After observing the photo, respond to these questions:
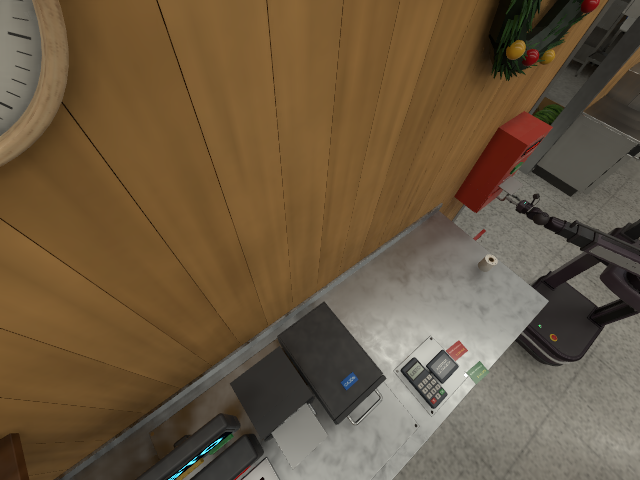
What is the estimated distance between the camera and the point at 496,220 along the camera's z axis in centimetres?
284.6

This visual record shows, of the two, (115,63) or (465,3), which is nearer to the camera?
(115,63)

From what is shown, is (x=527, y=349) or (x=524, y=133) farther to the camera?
(x=527, y=349)

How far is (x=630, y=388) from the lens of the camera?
2.084 metres

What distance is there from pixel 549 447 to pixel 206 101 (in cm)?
264.2

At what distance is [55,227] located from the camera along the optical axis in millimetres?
396

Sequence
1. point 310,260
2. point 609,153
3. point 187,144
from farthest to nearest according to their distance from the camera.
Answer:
point 609,153 > point 310,260 > point 187,144

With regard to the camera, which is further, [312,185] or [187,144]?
[312,185]

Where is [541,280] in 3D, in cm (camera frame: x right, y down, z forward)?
(164.5, 30.1, 220.2)

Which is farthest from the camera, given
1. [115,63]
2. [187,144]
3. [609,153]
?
[609,153]

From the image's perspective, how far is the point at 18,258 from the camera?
39.4 centimetres

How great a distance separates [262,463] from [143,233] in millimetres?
948

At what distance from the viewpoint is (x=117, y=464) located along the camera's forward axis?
3.370ft

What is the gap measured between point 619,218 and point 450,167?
9.448 ft

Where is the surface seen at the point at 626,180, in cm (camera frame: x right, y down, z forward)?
(334.1, -64.9, 323.2)

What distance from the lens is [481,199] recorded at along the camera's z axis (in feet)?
5.314

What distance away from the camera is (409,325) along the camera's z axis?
1339 mm

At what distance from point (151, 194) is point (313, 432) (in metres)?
0.888

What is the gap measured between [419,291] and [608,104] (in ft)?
9.604

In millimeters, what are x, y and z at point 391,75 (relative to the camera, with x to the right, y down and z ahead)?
(149, -343, 618)

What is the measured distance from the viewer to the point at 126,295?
574 millimetres

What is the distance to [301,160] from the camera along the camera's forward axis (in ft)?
2.052

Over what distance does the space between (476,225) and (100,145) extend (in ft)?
9.849
